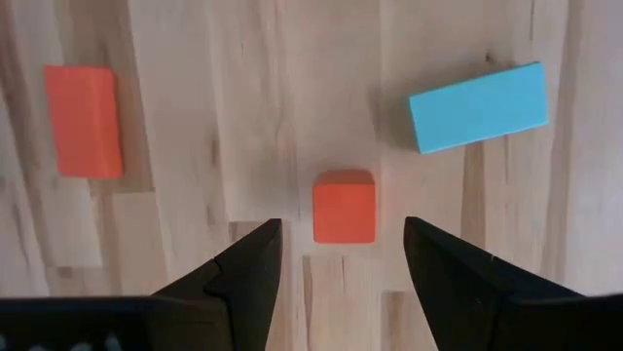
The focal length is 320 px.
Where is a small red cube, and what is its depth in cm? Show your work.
Position in the image: (343, 207)
Opposite edges: (312, 206), (376, 206)
Apparent span = 376 - 312 = 64 px
Physical span ≈ 3.0 cm
Depth = focal length × physical span / apparent span = 320 × 3.0 / 64 = 15.0 cm
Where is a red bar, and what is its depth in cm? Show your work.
Position in the image: (84, 119)
Opposite edges: (79, 67), (88, 177)
Apparent span = √((88 - 79)² + (177 - 67)²) = 110 px
Physical span ≈ 6.0 cm
Depth = focal length × physical span / apparent span = 320 × 6.0 / 110 = 17.5 cm
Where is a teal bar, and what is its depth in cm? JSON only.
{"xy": [478, 95], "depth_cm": 14.9}
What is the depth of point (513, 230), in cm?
17.4
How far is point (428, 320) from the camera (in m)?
0.088
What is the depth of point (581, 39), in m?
0.153
